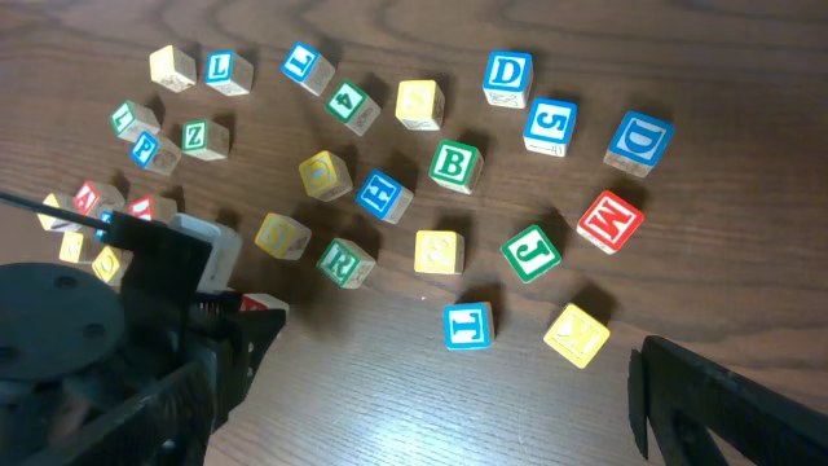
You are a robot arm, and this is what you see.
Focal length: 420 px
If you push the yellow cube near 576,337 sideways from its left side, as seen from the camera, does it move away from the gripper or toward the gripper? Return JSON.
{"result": "away from the gripper"}

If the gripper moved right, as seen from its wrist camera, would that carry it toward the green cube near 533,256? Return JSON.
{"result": "yes"}

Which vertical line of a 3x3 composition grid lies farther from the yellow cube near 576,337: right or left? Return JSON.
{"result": "left"}

